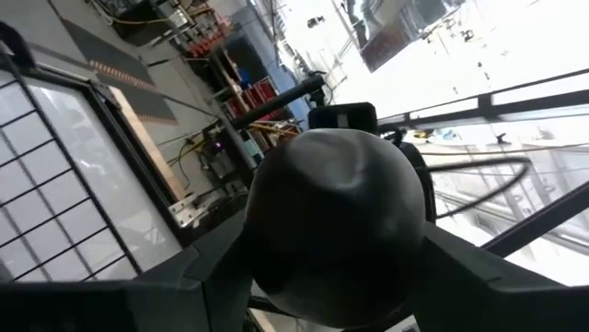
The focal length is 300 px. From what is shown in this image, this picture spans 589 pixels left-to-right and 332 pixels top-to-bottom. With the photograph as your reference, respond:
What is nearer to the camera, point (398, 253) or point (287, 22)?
point (398, 253)

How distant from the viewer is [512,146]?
299.0 cm

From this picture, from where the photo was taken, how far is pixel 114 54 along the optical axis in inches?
118.01

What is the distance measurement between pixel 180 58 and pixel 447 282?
18.085 ft

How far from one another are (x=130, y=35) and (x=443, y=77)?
11.818 ft

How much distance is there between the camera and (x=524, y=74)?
2255 mm

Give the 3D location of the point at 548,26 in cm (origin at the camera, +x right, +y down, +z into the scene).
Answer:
(170.0, -96.0, 199.3)

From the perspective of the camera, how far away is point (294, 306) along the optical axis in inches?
3.18

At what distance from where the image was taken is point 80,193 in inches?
16.42

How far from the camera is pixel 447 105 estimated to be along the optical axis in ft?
7.87

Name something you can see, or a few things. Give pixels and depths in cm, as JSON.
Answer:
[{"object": "dark round fruit", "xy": [336, 221], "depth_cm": 7.4}]

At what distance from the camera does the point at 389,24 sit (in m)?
3.14

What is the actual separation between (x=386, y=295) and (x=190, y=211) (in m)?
0.65

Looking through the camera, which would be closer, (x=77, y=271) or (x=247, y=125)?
(x=77, y=271)

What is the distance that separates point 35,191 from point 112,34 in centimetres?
369.8

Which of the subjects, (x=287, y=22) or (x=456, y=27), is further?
(x=287, y=22)

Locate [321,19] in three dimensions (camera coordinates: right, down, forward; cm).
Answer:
(39.9, -242.6, 484.6)

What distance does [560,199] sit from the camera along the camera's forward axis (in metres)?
0.64
